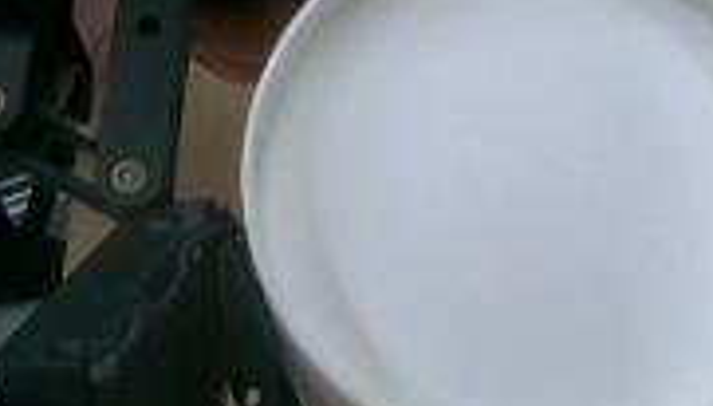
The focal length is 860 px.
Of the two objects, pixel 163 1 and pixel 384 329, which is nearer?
pixel 384 329

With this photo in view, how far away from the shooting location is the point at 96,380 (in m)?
0.068

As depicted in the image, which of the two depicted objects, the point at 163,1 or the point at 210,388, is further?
the point at 163,1

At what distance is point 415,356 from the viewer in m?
0.075

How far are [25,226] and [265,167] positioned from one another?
283 millimetres

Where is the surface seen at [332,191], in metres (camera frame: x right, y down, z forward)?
(-0.002, -0.001, 0.080)

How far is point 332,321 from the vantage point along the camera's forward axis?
7.6 centimetres

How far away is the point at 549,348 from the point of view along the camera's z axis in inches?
2.92

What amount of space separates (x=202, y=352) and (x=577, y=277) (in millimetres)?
38

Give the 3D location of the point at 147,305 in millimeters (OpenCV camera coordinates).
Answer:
(-18, 9, 78)

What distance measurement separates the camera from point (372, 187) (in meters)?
0.080

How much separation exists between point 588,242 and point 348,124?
2.5cm

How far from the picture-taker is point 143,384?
7.5 centimetres

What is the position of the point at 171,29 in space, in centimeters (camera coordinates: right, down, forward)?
(-2.9, -2.8, 14.0)

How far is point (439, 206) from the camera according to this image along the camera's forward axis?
0.080m

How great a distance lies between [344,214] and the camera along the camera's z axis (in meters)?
0.080

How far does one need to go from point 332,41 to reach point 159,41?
0.206ft

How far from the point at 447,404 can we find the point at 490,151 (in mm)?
24

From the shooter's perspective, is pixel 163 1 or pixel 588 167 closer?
pixel 588 167

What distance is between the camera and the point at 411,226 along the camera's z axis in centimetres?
7.9

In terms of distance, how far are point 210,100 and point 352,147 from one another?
28.4 centimetres
